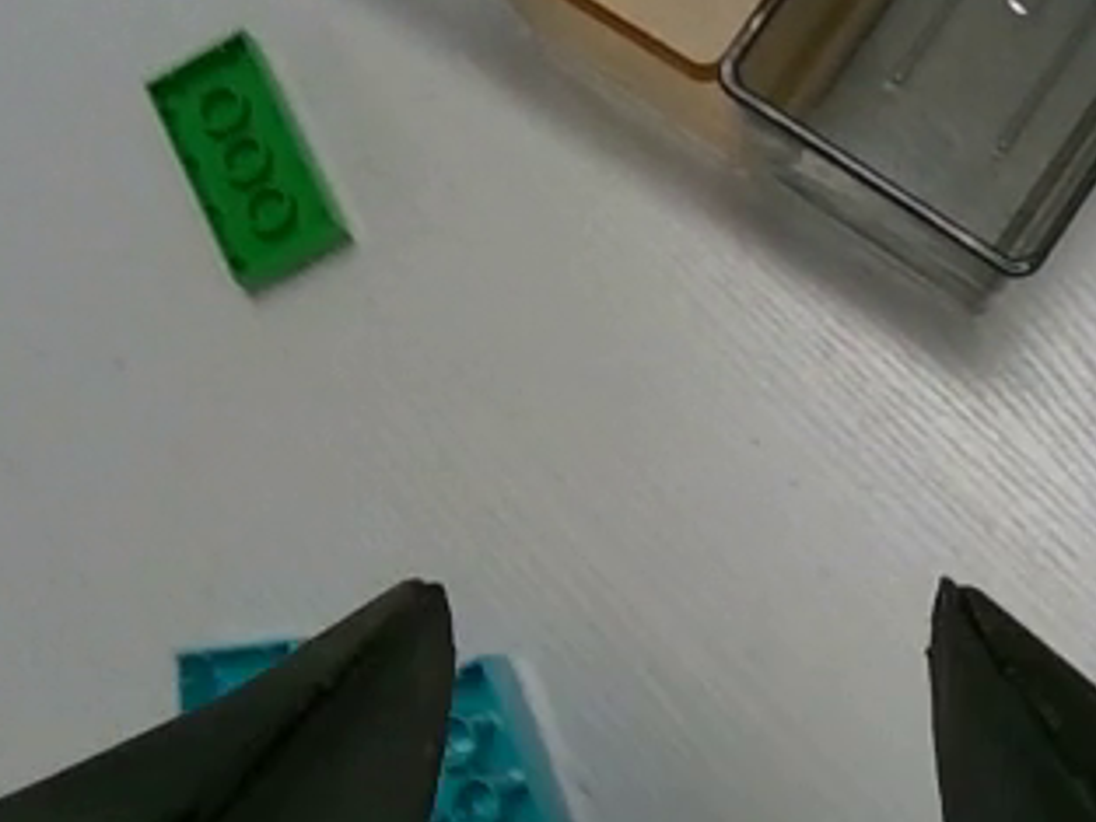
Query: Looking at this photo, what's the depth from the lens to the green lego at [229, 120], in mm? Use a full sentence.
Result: From the viewpoint of this photo, the green lego at [229, 120] is 366 millimetres away.
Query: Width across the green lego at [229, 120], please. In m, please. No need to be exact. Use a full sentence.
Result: To fit around the green lego at [229, 120], the fingers should spread 0.03 metres.
